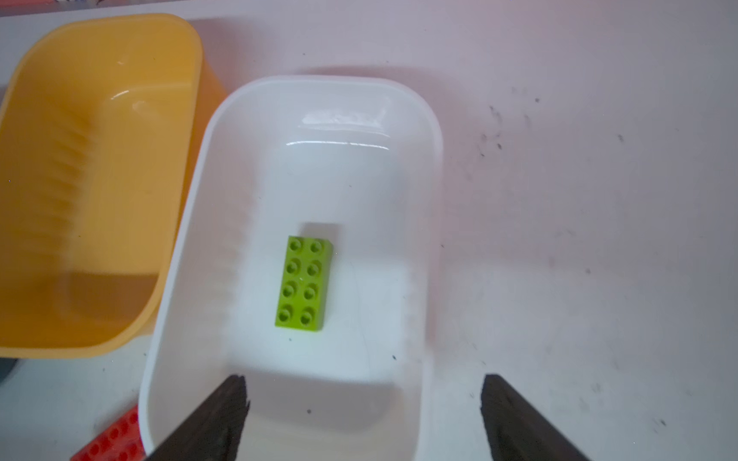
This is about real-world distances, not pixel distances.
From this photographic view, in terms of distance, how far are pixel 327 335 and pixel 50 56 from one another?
32.2 cm

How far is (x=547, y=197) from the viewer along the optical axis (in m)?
0.239

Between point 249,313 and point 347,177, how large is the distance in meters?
0.130

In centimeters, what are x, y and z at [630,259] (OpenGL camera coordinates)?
(19.7, -2.0, -22.4)

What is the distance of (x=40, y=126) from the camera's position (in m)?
0.236

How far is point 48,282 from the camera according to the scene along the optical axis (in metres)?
0.236

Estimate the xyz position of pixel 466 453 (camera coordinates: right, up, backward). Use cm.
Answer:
(6.6, -14.3, -20.2)

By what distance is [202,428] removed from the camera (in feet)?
0.229

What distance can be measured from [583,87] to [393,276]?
23.1 centimetres

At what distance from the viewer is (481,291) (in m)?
0.225

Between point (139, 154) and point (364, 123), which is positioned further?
point (139, 154)

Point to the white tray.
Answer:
(343,171)

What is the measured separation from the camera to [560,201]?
23.7 centimetres

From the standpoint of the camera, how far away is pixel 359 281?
22.9 centimetres

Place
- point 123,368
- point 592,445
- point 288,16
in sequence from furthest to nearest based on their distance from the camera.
1. point 288,16
2. point 123,368
3. point 592,445

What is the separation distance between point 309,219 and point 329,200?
23 millimetres

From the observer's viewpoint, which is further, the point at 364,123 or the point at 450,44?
the point at 450,44

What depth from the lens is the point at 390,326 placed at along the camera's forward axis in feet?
0.723
